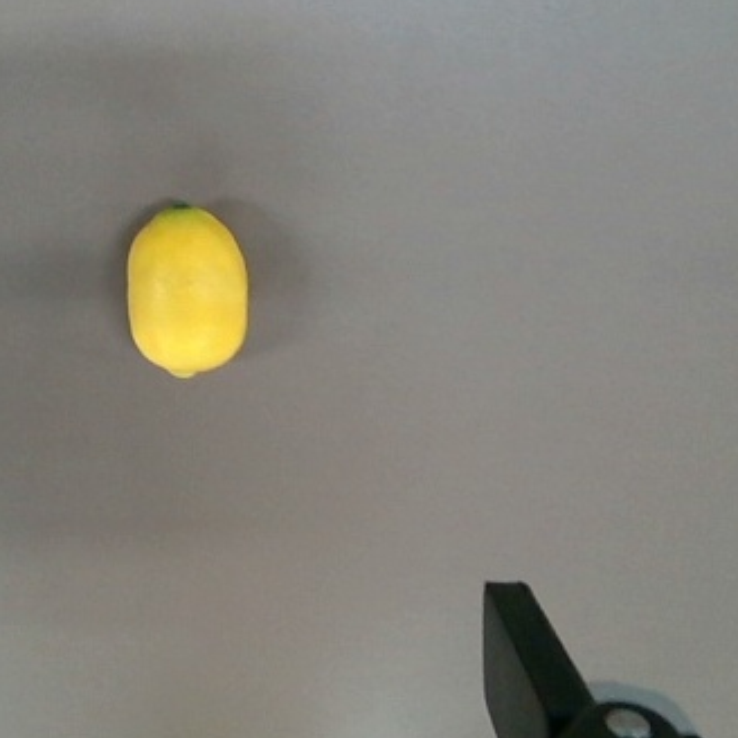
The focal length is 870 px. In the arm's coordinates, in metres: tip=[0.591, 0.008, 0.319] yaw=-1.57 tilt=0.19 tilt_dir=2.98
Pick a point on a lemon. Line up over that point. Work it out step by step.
Lemon: at (185, 262)
Going straight down, the gripper lands at: (276, 215)
Gap right in the picture ≈ -0.043 m
Gap up in the picture ≈ -0.012 m
Picture right, in the arm's axes = (cos(yaw), sin(yaw)) = (cos(-1.57), sin(-1.57)) = (0.001, -1.000)
Picture up, in the arm's axes = (-sin(yaw), cos(yaw)) = (1.000, 0.001)
Move = gap right * picture right + gap up * picture up = -0.043 * (0.001, -1.000) + (-0.012) * (1.000, 0.001) = (-0.012, 0.043) m
New position = tip + move = (0.591, 0.008) + (-0.012, 0.043) = (0.579, 0.051) m
Length of the move = sqrt((-0.012)^2 + 0.043^2) = 0.045 m
Lined up before moving (within 0.02 m)? 0.045 >= 0.02, so no
